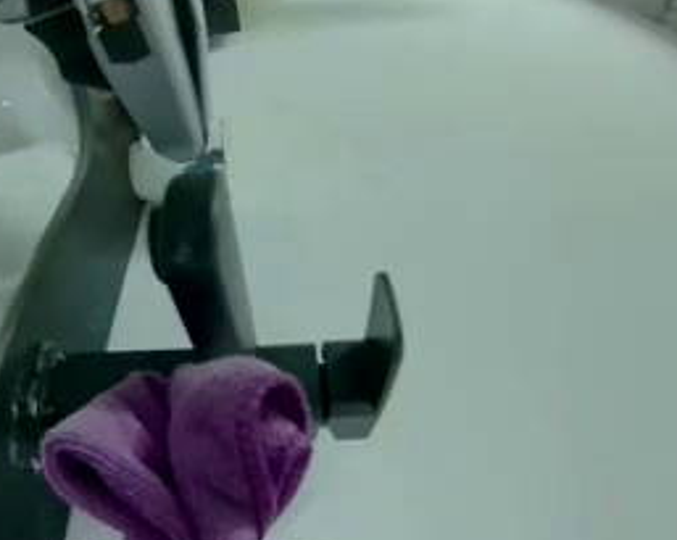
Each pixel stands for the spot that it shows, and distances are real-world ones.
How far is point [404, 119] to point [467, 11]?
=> Roughly 30.4 inches.
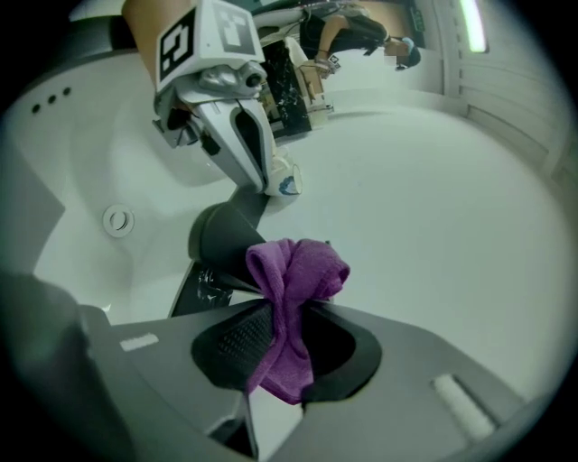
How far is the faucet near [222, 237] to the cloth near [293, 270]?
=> Roughly 2.2 inches.
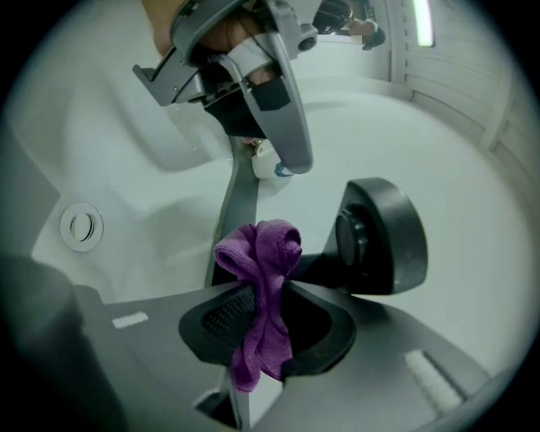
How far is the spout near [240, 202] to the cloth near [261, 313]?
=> Roughly 6.0 inches.
